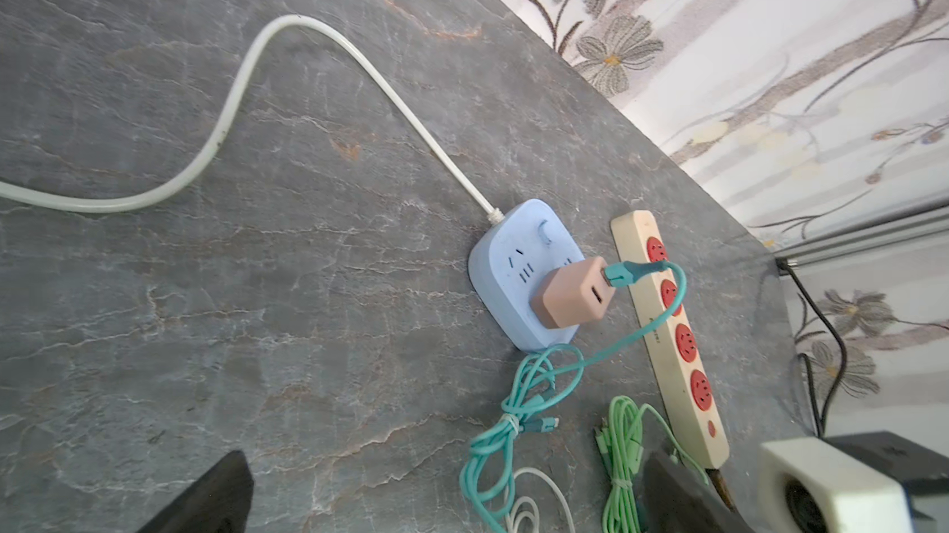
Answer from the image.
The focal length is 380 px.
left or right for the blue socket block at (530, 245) Right!
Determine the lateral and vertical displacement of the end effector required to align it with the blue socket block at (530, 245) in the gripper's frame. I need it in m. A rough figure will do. Aligning the claw with the blue socket block at (530, 245) in the gripper frame takes 0.06 meters right and 0.03 meters down.
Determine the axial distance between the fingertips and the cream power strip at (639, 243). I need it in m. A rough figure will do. 0.30 meters.
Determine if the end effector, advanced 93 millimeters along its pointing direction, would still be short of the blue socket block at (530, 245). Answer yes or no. Yes.
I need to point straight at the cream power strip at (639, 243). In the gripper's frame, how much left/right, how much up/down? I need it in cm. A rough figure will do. To center the cream power strip at (639, 243) on the tool axis, the gripper moves 20 centimeters right and 7 centimeters down.
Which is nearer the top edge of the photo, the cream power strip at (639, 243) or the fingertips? The cream power strip at (639, 243) is closer to the top edge than the fingertips.
